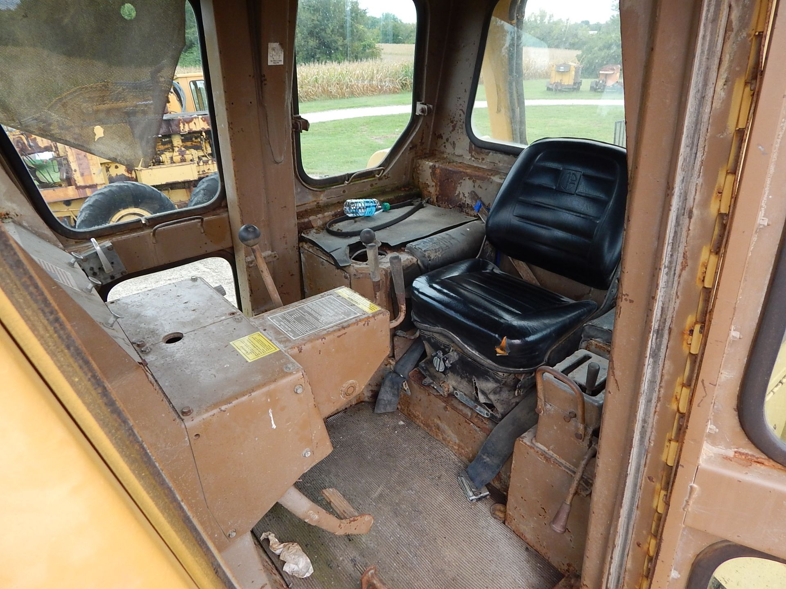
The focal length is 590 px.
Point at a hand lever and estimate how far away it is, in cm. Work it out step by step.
Position in the image: (571, 494)
Endpoints: (556, 531), (592, 445)
Apparent span = √((592 - 556)² + (531 - 445)²) = 93 px
True span ≈ 23.6 cm
Distance = focal length × true span / apparent span = 590 × 23.6 / 93 = 149.7 cm
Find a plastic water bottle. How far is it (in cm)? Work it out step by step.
Position in the image: (364, 207)
Endpoints: (344, 208), (390, 206)
Apparent span = √((390 - 344)² + (208 - 206)²) = 46 px
True span ≈ 19.3 cm
Distance = focal length × true span / apparent span = 590 × 19.3 / 46 = 247.5 cm
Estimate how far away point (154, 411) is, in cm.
100.0
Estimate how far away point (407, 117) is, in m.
2.70
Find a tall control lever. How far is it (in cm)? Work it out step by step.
Position in the image: (253, 243)
Endpoints: (245, 225), (279, 306)
Apparent span = √((279 - 245)² + (306 - 225)²) = 88 px
True span ≈ 21.9 cm
Distance = focal length × true span / apparent span = 590 × 21.9 / 88 = 146.8 cm
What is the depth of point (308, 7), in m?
2.16
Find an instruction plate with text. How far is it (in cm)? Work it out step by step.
Position in the image: (314, 316)
Endpoints: (274, 324), (354, 307)
Apparent span = √((354 - 274)² + (324 - 307)²) = 82 px
True span ≈ 19.2 cm
Distance = focal length × true span / apparent span = 590 × 19.2 / 82 = 138.1 cm
